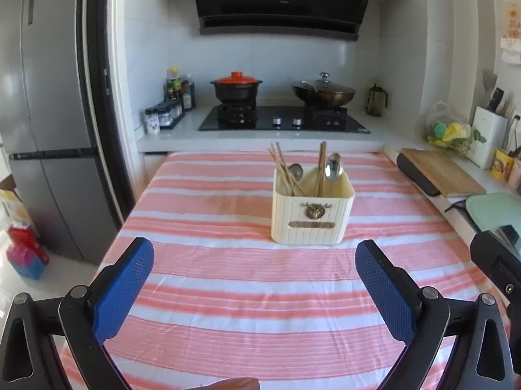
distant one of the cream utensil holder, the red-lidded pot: The red-lidded pot.
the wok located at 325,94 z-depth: 980 millimeters.
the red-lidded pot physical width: 200 millimeters.
